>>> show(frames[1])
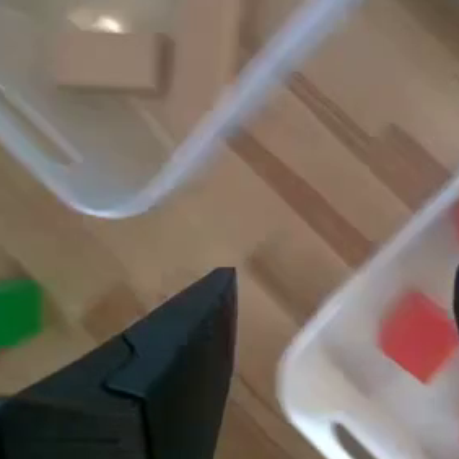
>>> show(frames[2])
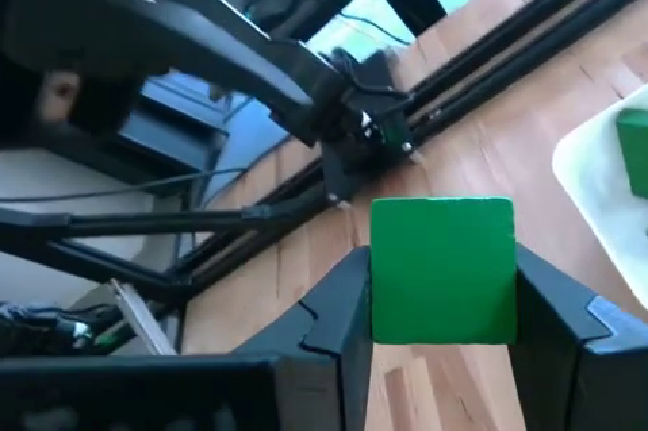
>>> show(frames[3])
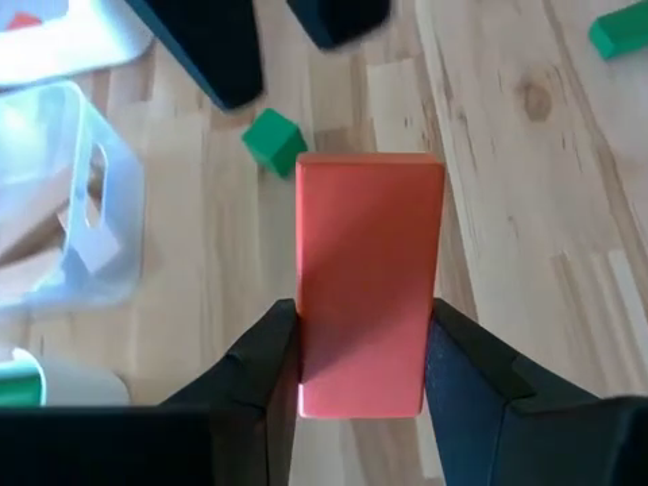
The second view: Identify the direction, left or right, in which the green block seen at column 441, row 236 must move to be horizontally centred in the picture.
left

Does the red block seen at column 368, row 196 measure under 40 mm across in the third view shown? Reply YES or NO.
YES

